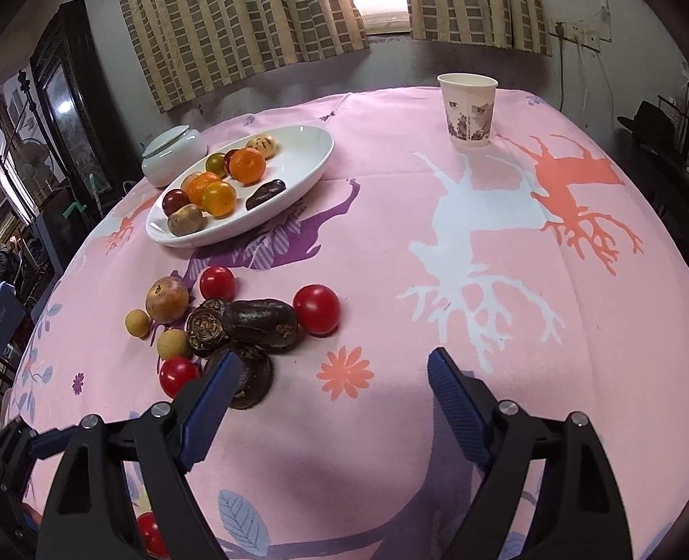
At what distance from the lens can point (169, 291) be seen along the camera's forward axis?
19.3 cm

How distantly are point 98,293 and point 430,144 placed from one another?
18.67 inches

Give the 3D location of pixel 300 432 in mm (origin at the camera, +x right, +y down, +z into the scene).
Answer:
(-24, 84, 136)

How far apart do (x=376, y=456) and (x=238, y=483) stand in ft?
0.265

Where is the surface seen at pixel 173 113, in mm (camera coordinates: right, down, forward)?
(-810, -798, 961)

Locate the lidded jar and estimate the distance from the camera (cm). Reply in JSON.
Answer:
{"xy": [170, 153], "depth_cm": 38.8}

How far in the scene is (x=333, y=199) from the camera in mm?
265

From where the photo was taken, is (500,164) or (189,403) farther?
(500,164)

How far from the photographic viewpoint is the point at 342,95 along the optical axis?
48.6cm

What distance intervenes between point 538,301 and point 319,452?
0.522ft

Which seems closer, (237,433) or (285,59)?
(237,433)

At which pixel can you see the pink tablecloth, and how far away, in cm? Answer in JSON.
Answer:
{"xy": [429, 300], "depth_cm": 17.1}

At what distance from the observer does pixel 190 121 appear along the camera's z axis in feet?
3.266

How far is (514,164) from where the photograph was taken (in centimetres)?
23.9

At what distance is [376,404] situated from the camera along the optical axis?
0.138 m

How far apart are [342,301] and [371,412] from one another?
0.254 ft

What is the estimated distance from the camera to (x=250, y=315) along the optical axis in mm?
148

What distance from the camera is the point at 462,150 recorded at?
0.279 metres
